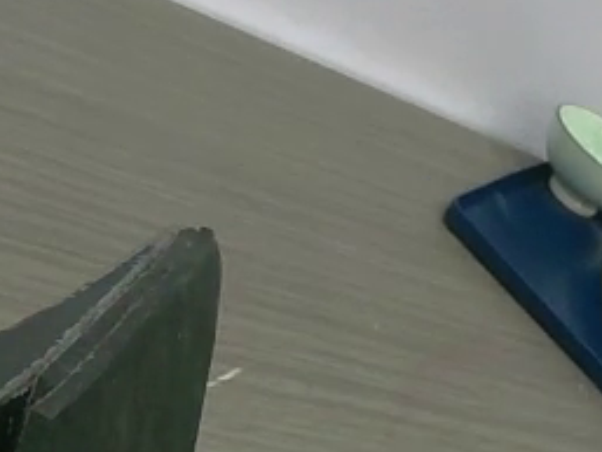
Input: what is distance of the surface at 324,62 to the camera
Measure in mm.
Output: Close to 721 millimeters.
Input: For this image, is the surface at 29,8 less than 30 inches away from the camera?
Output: yes
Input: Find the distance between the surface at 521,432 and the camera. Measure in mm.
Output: Estimated at 521 millimeters.
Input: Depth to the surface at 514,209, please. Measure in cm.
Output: Around 69.5 centimeters.
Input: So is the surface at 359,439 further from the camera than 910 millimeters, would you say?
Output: no
